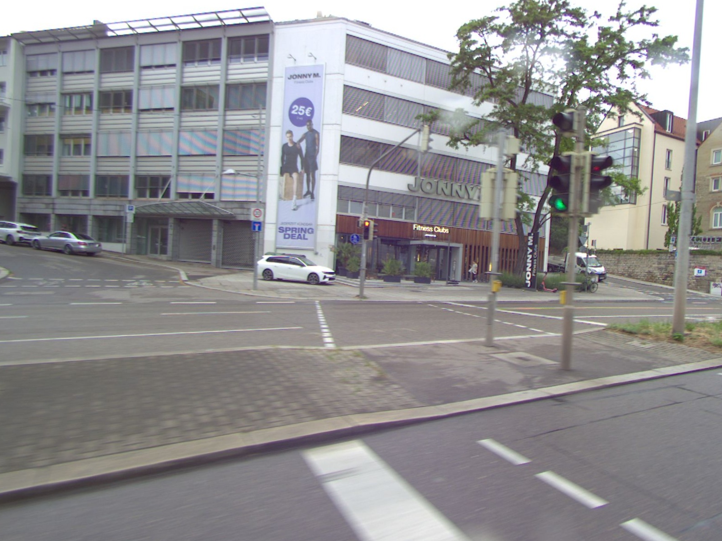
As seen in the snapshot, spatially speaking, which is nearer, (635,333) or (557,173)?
(557,173)

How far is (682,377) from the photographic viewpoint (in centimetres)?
617

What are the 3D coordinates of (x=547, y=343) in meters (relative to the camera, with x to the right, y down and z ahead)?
(3.49, 1.31, 8.24)

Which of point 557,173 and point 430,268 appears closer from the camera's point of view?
point 557,173

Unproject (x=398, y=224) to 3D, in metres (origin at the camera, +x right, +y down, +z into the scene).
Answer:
(2.76, -3.24, 33.04)

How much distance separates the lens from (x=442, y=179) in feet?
113

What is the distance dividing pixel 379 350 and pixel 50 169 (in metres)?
41.6

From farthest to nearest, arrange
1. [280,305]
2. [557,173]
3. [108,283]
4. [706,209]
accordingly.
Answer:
1. [706,209]
2. [108,283]
3. [280,305]
4. [557,173]

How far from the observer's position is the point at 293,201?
31.7 m

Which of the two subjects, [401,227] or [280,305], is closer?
[280,305]

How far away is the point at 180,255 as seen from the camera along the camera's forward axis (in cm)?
3547

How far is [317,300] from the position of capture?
17.5 m

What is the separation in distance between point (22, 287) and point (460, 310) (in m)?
15.8

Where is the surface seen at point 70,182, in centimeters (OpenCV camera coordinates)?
(-2380, -697, 3862)

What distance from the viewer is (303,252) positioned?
31.5m

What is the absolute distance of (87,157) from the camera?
3738 centimetres

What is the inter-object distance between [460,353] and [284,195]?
86.8 feet

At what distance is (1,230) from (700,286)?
185 ft

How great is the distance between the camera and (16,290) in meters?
16.3

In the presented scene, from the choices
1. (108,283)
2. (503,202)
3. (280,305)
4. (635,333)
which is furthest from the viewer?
(108,283)

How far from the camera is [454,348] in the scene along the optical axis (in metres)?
7.42

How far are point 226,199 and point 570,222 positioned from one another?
1189 inches

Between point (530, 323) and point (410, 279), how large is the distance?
52.5ft
